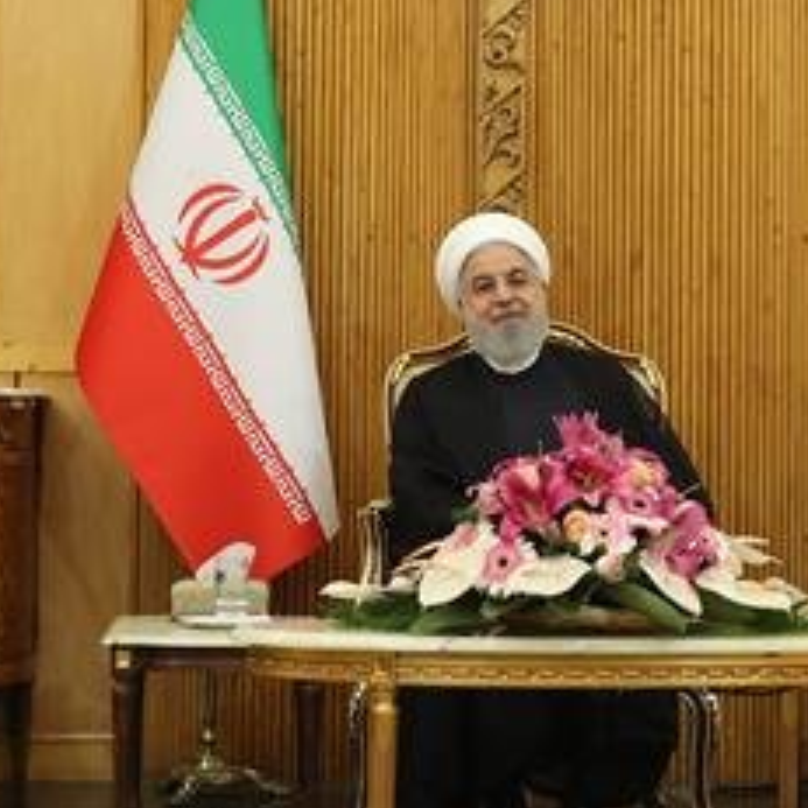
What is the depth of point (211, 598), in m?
5.719
